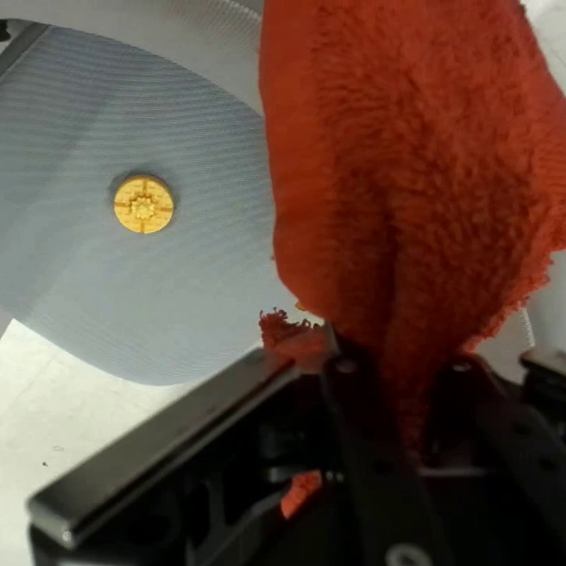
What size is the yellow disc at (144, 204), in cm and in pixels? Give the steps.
True size ≈ 7.0 cm
Endpoints: (114, 204), (173, 204)
Apparent size = 173 − 114 = 59 px
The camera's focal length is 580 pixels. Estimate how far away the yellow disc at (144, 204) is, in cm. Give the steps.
Distance from the camera = focal length × true size / apparent size = 580 × 7.0 / 59 = 68.8 cm
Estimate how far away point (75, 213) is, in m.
0.718
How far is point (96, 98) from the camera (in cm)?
65.1
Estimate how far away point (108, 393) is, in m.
1.429
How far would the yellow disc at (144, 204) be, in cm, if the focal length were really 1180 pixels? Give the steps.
Distance from the camera = focal length × true size / apparent size = 1180 × 7.0 / 59 = 140.0 cm
